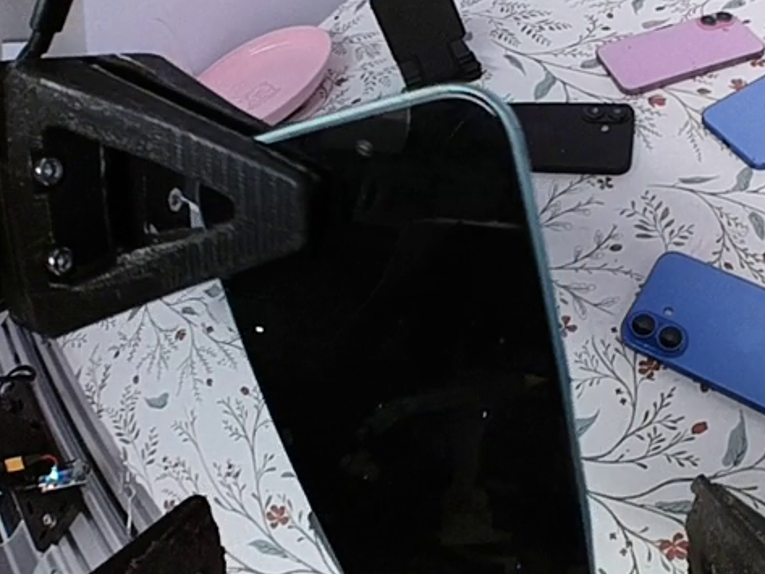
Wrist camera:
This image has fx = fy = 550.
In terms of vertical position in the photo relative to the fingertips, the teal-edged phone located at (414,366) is further up.
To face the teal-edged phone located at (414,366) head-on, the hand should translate 0.8 cm left and 1.8 cm up.
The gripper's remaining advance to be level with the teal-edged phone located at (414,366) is 2.8 cm.
